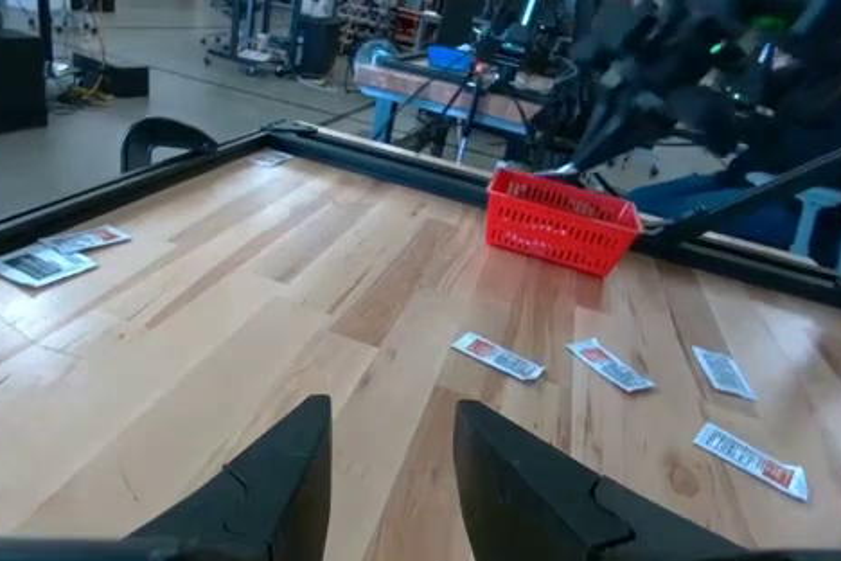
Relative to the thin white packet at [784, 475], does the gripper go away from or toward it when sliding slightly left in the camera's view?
away from
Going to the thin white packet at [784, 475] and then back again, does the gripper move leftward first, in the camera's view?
no
